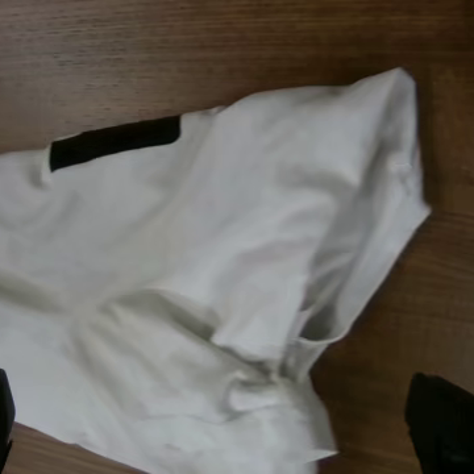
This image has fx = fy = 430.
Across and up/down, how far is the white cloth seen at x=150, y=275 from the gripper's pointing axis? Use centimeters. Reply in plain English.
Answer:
It's 4.2cm to the left and 5.7cm down in the gripper's frame.
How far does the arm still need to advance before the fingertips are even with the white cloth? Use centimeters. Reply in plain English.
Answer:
Approximately 15.1cm.
